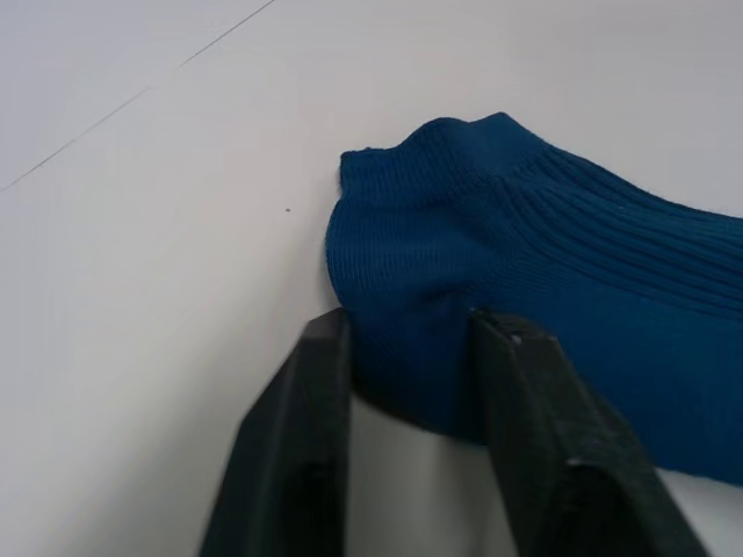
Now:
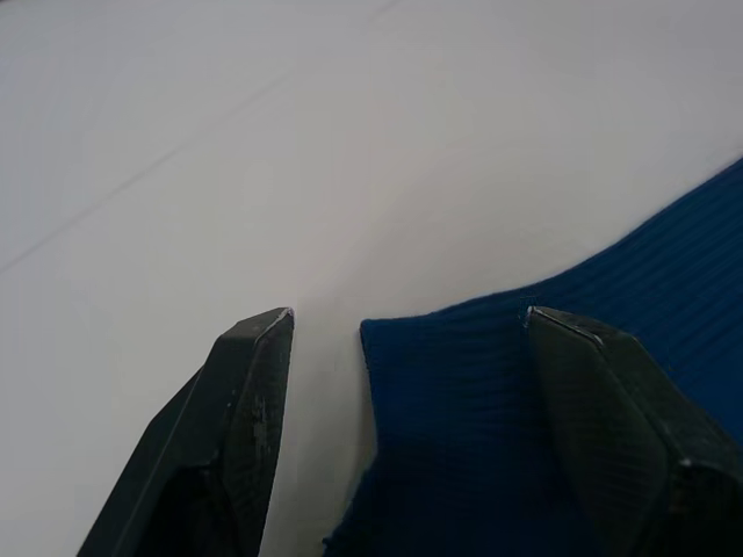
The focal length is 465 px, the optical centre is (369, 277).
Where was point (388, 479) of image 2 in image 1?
moved
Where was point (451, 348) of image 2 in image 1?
moved
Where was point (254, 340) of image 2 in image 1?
on the gripper
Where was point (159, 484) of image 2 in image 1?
on the gripper
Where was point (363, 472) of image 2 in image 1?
moved
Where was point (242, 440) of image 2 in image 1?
on the gripper
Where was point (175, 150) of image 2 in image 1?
out of view
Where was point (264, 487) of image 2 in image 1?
on the gripper
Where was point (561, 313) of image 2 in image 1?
on the gripper
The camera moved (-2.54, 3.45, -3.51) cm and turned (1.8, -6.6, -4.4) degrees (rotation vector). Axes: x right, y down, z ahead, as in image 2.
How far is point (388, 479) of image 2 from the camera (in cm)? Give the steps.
Same point in image 1: it moved, so can't triangulate
Estimated depth: about 8.5 cm
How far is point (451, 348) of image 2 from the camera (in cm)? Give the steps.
Same point in image 1: it moved, so can't triangulate
Estimated depth: about 9.2 cm
